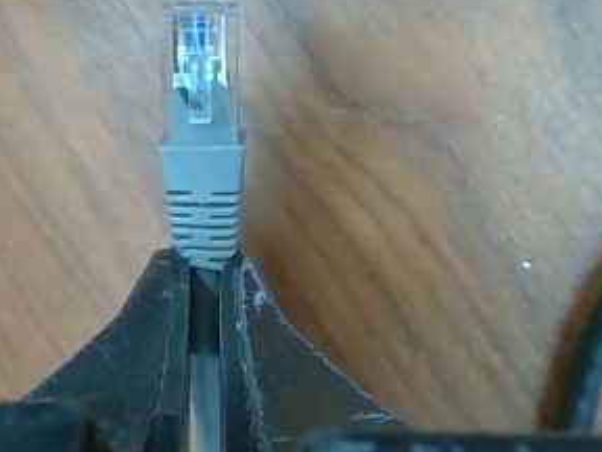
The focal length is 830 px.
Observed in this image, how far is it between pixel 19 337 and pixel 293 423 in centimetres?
12.3

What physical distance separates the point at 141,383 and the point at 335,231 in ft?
0.280

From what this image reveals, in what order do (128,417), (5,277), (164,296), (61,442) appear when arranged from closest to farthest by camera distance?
1. (61,442)
2. (128,417)
3. (164,296)
4. (5,277)

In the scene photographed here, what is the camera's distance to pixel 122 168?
0.570 feet

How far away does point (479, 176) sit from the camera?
16.2 cm

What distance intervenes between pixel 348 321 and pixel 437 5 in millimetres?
65

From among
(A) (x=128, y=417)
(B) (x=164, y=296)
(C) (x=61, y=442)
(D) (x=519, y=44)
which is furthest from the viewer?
(D) (x=519, y=44)

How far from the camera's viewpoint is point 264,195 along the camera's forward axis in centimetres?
17.0

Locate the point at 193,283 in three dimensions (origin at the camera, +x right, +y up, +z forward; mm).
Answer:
(-17, -9, 131)

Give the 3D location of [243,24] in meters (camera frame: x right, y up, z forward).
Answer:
(-0.012, 0.041, 0.164)

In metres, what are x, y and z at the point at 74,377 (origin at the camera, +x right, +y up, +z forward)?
(-0.025, -0.017, 0.090)

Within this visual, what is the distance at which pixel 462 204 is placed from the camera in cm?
16.4

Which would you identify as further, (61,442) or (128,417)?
(128,417)

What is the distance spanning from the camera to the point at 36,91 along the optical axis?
17.4 cm

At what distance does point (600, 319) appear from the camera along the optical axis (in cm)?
15.7

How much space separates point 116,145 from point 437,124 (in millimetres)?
67

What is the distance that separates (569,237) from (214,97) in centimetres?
7.9

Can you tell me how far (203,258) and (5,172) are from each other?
70mm

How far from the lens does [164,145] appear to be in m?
0.123

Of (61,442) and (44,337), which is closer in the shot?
(61,442)

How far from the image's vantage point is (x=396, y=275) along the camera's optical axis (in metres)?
0.169

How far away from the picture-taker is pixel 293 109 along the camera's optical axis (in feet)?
0.543
